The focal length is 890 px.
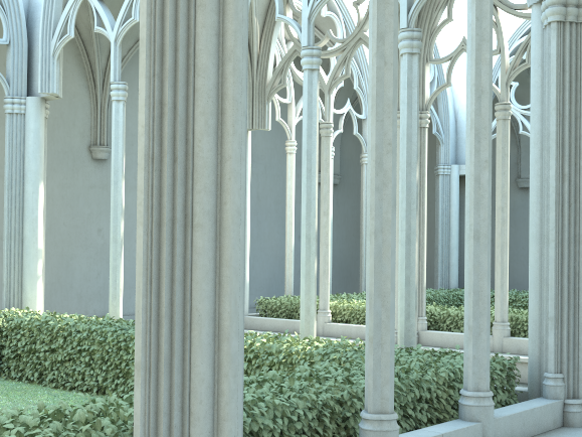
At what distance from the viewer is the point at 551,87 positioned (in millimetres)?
7786

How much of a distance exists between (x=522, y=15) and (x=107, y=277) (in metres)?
10.8

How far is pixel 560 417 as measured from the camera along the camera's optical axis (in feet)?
24.9

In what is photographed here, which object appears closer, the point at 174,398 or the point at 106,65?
the point at 174,398

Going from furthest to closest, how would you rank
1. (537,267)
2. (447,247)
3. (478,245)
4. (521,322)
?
(447,247)
(521,322)
(537,267)
(478,245)

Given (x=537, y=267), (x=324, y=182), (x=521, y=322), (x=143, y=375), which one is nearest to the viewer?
(x=143, y=375)

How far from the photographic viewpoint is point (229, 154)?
4237 millimetres

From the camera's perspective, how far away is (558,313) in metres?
7.70

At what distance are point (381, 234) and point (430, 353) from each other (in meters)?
2.90

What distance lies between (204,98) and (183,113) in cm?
12

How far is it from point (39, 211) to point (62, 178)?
19.2ft

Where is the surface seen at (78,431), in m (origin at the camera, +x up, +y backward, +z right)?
(-1.07, -4.44, -1.07)

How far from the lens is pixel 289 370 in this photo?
8.56m

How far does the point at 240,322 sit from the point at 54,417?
1374 millimetres

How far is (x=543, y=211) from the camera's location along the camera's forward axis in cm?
797

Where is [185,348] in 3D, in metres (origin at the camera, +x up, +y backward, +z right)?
(-0.62, -4.21, -0.50)

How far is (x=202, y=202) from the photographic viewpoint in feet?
13.8

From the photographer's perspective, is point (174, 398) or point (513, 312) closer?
point (174, 398)

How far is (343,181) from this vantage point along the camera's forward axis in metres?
26.6

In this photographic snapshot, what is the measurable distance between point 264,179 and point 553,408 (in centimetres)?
1689

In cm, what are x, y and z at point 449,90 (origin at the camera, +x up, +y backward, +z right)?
(343, -2409, 424)

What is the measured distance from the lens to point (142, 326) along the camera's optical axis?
4153mm

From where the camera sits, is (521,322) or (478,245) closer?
(478,245)
